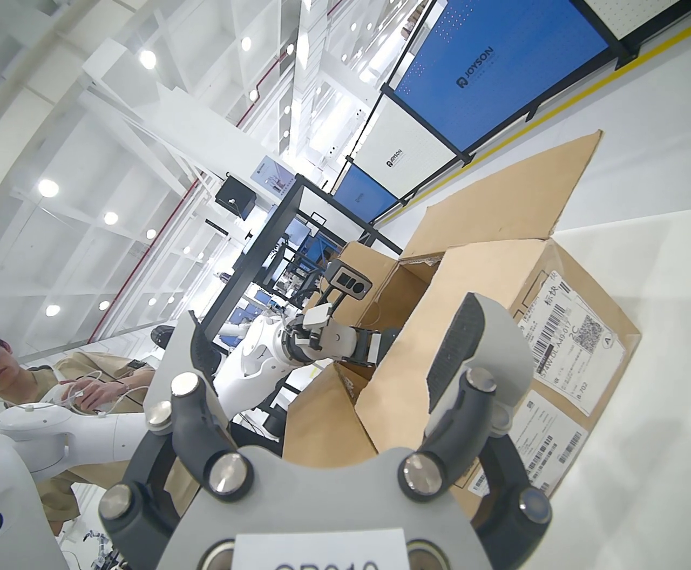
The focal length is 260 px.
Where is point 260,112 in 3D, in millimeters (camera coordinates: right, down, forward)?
(-1415, -3250, 4739)

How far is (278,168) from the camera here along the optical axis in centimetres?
417.1

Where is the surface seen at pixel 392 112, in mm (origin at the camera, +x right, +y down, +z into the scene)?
(563, -1747, 2528)

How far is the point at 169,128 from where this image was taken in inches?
143.94

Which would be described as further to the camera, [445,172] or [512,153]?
[445,172]

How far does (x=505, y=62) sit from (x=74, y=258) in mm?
5794

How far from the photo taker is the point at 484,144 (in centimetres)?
244.6

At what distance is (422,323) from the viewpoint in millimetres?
293

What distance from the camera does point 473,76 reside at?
1.950 meters

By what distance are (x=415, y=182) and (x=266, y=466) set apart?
3.607 m

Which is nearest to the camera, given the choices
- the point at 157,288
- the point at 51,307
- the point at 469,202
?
the point at 469,202

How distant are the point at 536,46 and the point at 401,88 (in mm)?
1133

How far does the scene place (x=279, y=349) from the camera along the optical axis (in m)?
0.370

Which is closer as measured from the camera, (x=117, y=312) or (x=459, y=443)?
(x=459, y=443)

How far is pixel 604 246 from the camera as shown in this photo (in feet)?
1.003

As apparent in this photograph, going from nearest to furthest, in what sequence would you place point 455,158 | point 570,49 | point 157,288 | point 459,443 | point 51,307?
point 459,443
point 570,49
point 455,158
point 51,307
point 157,288

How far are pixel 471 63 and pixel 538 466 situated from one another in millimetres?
2660

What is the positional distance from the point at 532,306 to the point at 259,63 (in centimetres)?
576.1

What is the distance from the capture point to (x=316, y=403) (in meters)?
0.412

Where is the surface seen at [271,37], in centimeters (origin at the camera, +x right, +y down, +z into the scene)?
(-107.4, -416.9, 406.7)

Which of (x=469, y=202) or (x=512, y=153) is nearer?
(x=469, y=202)

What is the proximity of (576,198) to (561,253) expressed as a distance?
1348 millimetres

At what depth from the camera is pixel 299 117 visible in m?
5.293
